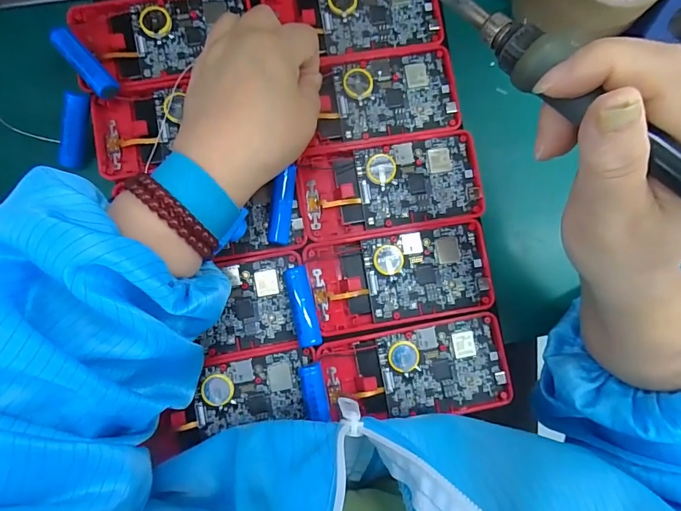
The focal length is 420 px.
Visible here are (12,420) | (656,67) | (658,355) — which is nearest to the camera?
(656,67)

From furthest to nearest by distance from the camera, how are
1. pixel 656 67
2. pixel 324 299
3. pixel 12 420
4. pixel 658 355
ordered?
pixel 324 299 → pixel 658 355 → pixel 12 420 → pixel 656 67

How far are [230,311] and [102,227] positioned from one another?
0.106 meters

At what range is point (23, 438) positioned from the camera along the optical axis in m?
0.170

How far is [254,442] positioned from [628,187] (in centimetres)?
20.0

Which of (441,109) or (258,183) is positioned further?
(441,109)

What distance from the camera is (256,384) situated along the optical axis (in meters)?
0.272

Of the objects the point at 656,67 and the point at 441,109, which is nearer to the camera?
the point at 656,67

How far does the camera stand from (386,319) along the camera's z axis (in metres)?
0.279

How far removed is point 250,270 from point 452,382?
0.155 metres

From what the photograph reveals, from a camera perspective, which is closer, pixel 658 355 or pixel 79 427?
pixel 79 427

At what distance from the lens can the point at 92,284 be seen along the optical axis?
0.173 meters

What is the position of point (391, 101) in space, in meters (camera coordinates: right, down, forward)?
(0.036, -0.108, 0.291)

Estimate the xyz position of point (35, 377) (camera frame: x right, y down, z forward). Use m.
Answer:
(-0.124, 0.050, 0.169)

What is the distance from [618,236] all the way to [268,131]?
0.169m

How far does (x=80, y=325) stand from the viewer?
190 mm

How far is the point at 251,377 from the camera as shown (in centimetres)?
27.1

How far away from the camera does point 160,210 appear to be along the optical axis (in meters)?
0.200

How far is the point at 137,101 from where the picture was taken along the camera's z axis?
286 mm

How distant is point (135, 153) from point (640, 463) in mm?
376

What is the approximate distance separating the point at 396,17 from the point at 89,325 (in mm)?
275

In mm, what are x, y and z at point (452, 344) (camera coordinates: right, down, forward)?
(75, 60, 278)

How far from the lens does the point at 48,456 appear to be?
175 millimetres
